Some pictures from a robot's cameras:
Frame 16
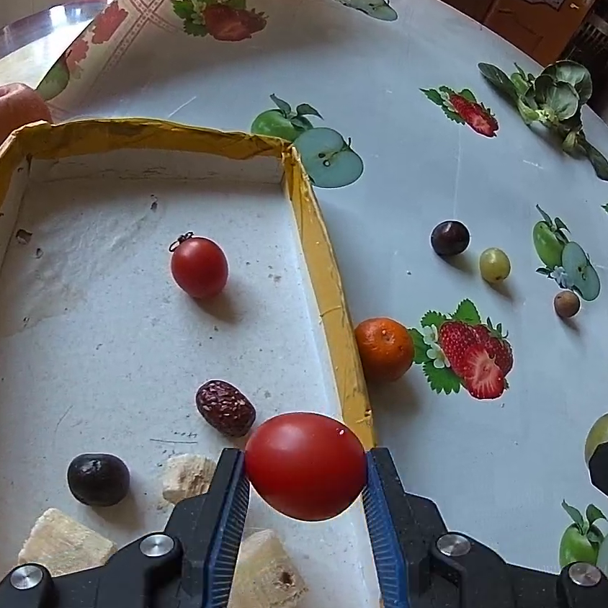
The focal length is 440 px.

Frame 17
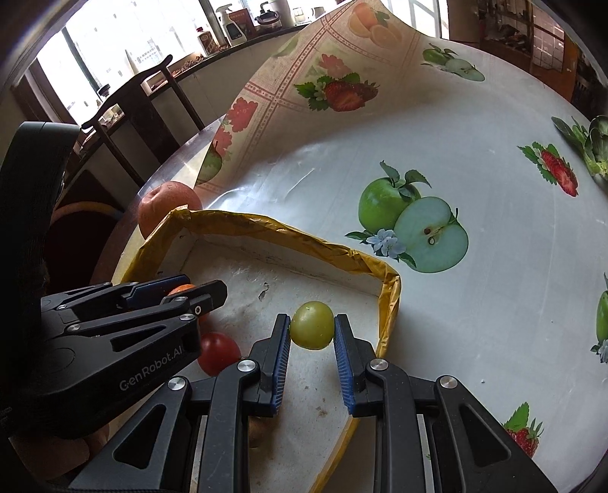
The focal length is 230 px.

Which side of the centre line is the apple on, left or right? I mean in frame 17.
right

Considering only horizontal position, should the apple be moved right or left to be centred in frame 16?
right

